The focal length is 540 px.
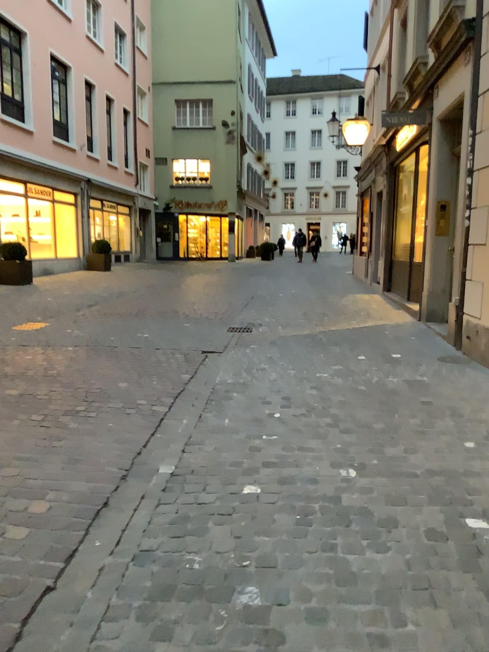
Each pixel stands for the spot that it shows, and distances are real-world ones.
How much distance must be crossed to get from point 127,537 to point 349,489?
1.10 m

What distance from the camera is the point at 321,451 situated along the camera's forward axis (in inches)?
124

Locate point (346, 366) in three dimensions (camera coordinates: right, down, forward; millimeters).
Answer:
(956, 445, 4992)

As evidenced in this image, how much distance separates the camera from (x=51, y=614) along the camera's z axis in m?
1.82

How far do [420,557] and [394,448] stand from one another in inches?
43.0

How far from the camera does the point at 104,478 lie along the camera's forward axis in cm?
278

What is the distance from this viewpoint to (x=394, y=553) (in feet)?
7.01

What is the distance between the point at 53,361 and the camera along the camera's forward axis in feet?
15.9

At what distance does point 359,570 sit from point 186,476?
1.10 metres

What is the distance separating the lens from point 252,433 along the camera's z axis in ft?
11.3

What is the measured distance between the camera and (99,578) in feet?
6.59

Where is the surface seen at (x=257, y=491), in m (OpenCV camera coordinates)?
(0.07, 0.86, 2.66)

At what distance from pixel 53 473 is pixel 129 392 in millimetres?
1423

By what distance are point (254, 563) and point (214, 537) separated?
0.82ft

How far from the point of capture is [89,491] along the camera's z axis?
2637 mm

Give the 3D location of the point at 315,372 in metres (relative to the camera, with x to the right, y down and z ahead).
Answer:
(0.65, 0.48, 4.84)

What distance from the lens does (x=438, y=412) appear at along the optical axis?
3748mm
